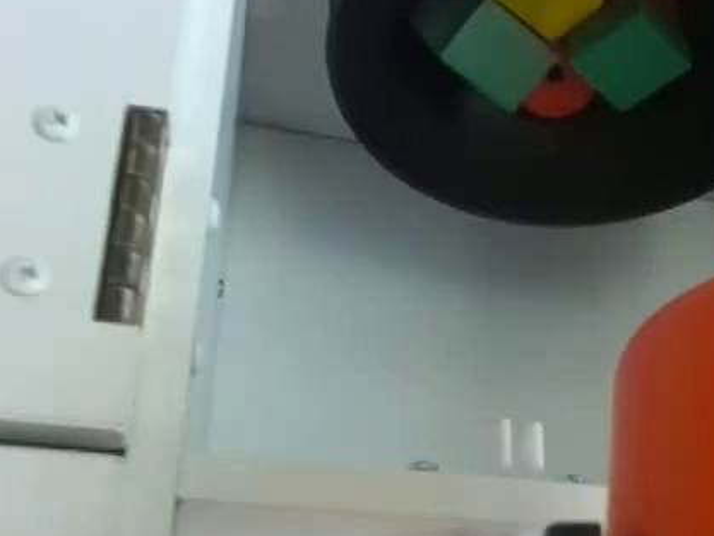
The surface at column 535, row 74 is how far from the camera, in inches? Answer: Estimated at 18.5 inches.
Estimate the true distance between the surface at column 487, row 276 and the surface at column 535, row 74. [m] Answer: About 0.127 meters apart.
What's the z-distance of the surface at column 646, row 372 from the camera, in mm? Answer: Estimated at 158 millimeters.
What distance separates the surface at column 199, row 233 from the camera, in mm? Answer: 244 millimeters, roughly.
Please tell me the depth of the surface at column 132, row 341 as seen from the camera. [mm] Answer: 232 millimeters from the camera.
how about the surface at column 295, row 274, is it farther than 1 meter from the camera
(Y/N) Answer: N
